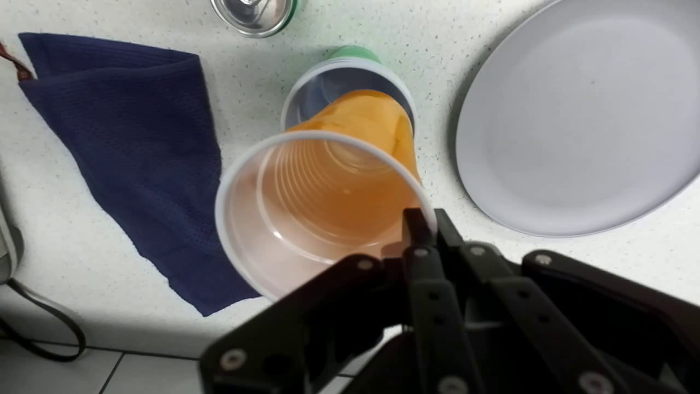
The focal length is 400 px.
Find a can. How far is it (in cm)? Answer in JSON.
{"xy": [258, 18], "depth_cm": 25.7}
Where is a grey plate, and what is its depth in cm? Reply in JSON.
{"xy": [577, 146], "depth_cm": 39.9}
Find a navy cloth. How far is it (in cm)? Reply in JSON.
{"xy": [117, 96], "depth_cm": 37.3}
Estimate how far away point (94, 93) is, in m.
0.372
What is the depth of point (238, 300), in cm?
52.0
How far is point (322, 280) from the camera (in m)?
0.113
